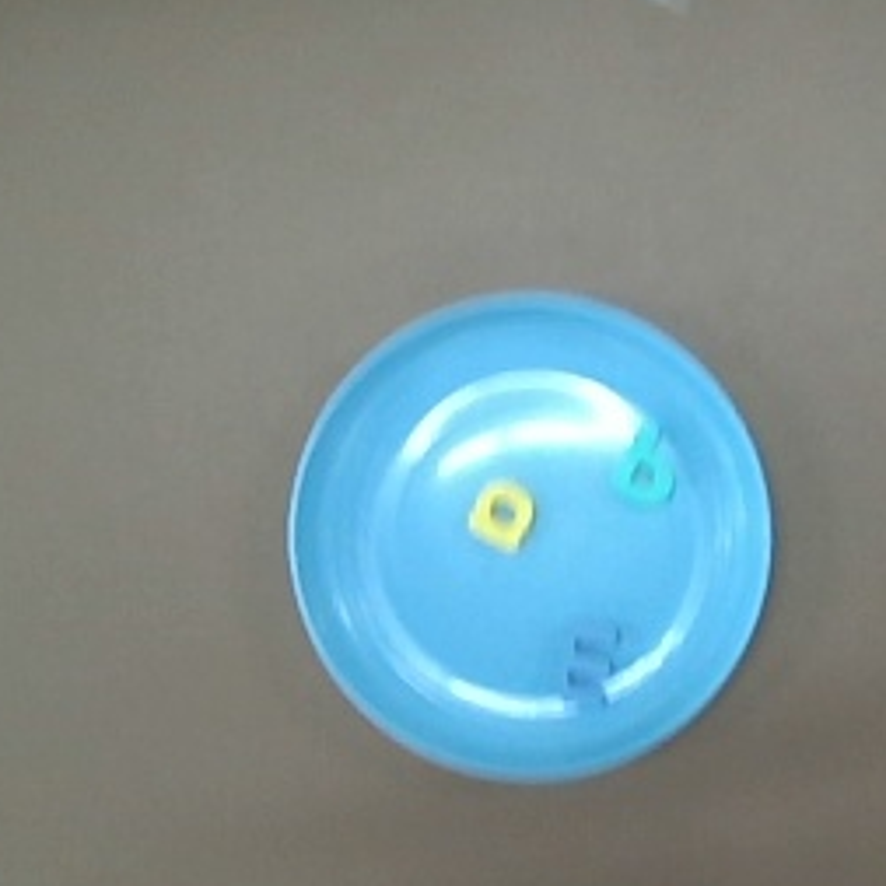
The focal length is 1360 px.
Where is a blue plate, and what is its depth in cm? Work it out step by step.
Location: (530, 534)
Edges: (532, 295), (532, 779)
Apparent size = 779 − 295 = 484 px
Real size ≈ 19.9 cm
Depth = focal length × real size / apparent size = 1360 × 19.9 / 484 = 55.9 cm
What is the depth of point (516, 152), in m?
0.571
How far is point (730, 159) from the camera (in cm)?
57.0
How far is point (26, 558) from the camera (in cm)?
58.2
